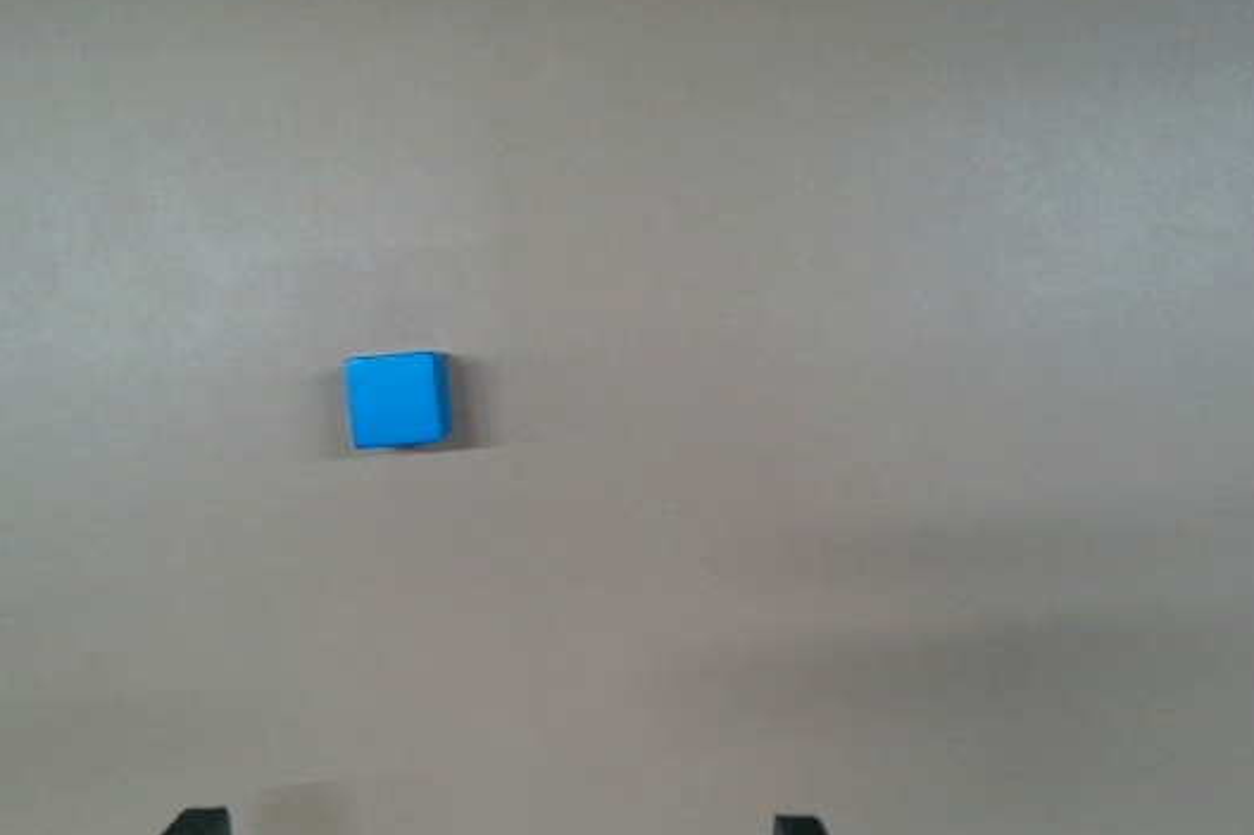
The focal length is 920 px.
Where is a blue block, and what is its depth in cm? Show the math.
Position in the image: (400, 391)
Edges: (350, 403), (447, 396)
Apparent size = √((447 - 350)² + (403 - 396)²) = 97 px
Real size ≈ 5.3 cm
Distance = focal length × real size / apparent size = 920 × 5.3 / 97 = 50.3 cm
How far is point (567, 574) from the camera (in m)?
0.566
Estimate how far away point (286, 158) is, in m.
0.528
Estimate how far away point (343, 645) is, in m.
0.574
